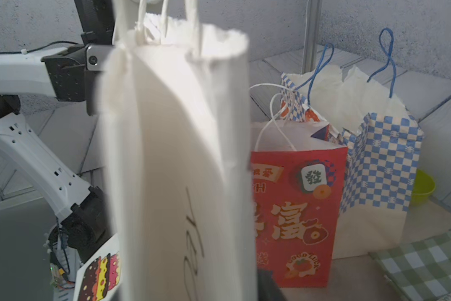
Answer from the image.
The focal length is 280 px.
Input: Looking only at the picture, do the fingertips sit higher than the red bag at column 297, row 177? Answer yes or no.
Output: No.
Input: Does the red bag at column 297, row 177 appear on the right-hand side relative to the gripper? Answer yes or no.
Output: Yes
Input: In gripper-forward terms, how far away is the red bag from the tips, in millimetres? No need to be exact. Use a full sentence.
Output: The approach depth from the fingertips to the red bag is about 271 mm.
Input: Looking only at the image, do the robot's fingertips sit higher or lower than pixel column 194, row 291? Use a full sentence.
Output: In the image, the robot's fingertips appear higher than pixel column 194, row 291.
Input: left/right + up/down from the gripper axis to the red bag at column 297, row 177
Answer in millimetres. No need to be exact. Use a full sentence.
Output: Aligning the claw with the red bag at column 297, row 177 in the gripper's frame takes 142 mm right and 175 mm down.
